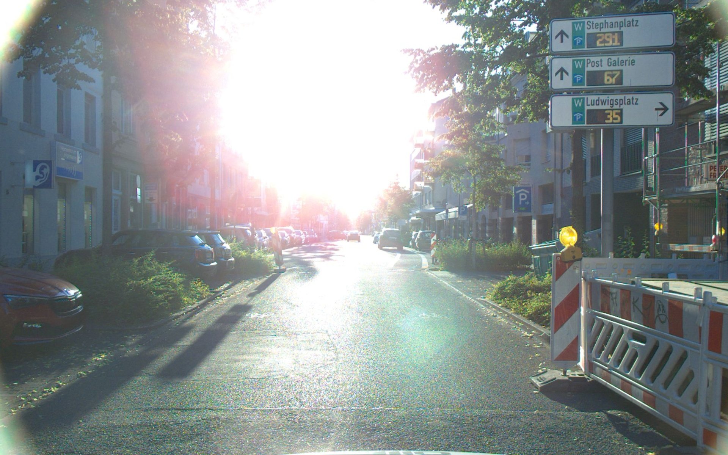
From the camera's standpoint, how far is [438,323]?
9.92 meters

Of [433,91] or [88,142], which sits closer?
[433,91]

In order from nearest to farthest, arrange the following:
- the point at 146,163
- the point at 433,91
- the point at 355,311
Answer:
1. the point at 355,311
2. the point at 433,91
3. the point at 146,163

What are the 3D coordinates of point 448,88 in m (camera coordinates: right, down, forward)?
(1.70, -2.78, 13.21)

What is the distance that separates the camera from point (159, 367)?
275 inches

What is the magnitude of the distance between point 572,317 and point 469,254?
1743 cm

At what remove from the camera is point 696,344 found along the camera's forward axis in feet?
14.2

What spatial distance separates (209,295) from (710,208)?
14641 millimetres

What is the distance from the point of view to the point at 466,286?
638 inches

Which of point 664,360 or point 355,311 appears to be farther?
point 355,311

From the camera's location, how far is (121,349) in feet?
25.9

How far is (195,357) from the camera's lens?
295 inches

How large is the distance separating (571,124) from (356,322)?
451cm

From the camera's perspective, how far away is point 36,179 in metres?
18.2

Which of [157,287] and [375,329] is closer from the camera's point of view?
[375,329]

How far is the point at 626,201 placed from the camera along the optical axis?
23.5 metres

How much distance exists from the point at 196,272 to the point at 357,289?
13.2 ft

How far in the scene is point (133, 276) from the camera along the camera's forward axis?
10602 mm

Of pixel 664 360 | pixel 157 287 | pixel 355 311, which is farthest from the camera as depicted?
pixel 355 311

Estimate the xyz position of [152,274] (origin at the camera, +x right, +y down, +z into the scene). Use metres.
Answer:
(-3.97, 0.89, 11.19)

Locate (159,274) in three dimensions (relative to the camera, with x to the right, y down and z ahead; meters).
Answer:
(-3.77, 0.86, 10.96)

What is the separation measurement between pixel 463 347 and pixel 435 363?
110 cm

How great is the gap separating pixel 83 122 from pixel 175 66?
12.9 meters
